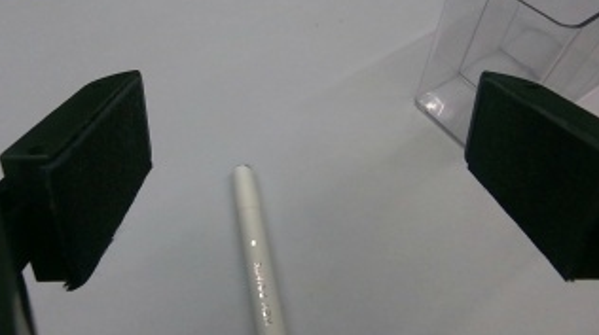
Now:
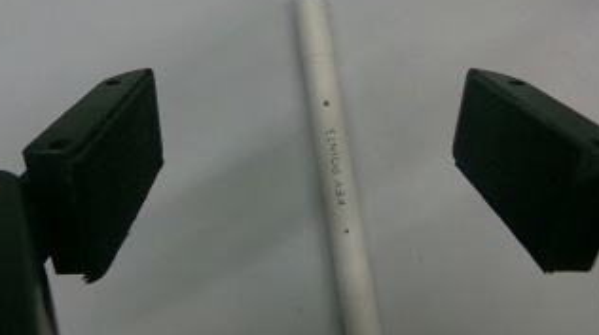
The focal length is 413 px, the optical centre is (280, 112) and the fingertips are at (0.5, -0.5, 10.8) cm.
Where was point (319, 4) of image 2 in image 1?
[249, 174]
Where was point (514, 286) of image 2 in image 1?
out of view
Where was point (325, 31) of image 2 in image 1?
[253, 191]
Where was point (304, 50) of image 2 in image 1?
[238, 204]
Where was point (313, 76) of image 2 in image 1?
[245, 223]
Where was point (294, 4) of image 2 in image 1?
[232, 174]
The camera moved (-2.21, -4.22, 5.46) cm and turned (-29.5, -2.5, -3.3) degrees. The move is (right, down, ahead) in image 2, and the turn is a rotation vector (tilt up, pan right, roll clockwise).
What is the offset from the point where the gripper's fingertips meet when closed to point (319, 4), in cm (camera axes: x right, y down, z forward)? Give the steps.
Match in image 1: (249, 174)
Lens distortion: small
With the camera's turn undone = (249, 174) rotated by (29.5, 2.5, 3.3) degrees = (269, -48)
Disparity in y = -48 − 4 = -52 px
Pixels from centre = -48 − 112 = -160 px
Depth = (focal length × move down − pixels from centre × move ahead) ÷ disparity = (413 × (-4.22) − (-160) × 5.46) ÷ (-52) = (-1742.86 − (-873.6)) ÷ (-52) = -869.26 ÷ (-52) = 16.7 cm
Right of the camera = (x − centre x) × depth ÷ focal length = (319 − 280) × 16.7 ÷ 413 = 1.6 cm
Down from the camera = (y − centre y) × depth ÷ focal length = (4 − 112) × 16.7 ÷ 413 = -4.4 cm
From the fingertips = (right, down, depth) − fingertips = (1.6, -4.4, 16.7) − (0.5, -0.5, 10.8) = (1.1, -3.9, 5.9) cm
Between the fingers? no
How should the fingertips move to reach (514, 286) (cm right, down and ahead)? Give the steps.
Match in image 1: out of view, so can't triangulate
Depth ≈ 15.6 cm
Right of the camera = (x − centre x) × depth ÷ focal length = (514 − 280) × 15.6 ÷ 413 = 8.8 cm
Down from the camera = (y − centre y) × depth ÷ focal length = (286 − 112) × 15.6 ÷ 413 = 6.6 cm
From the fingertips = (right, down, depth) − fingertips = (8.8, 6.6, 15.6) − (0.5, -0.5, 10.8) = (8.3, 7.1, 4.8) cm
Between the fingers? no
